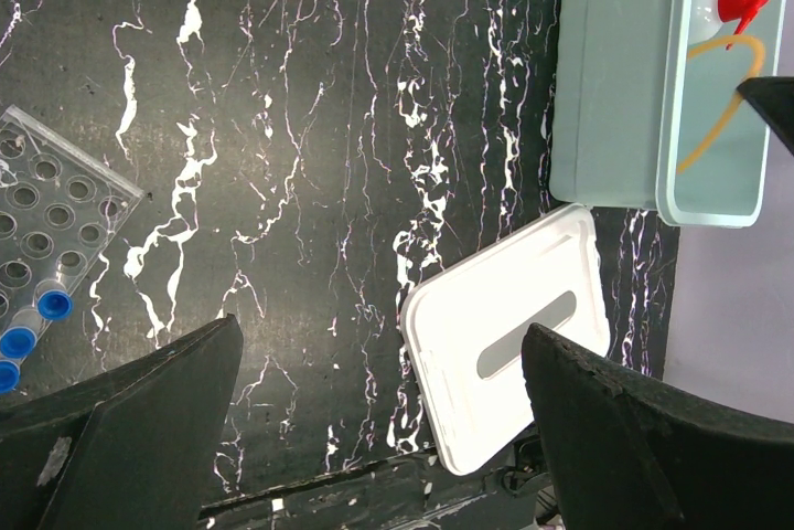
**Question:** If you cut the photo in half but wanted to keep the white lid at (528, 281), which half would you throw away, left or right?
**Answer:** Left

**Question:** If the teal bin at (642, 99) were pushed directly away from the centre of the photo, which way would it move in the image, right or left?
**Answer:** Right

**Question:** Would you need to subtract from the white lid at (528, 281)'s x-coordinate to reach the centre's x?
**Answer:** Yes

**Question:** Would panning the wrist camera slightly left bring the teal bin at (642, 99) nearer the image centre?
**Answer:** No

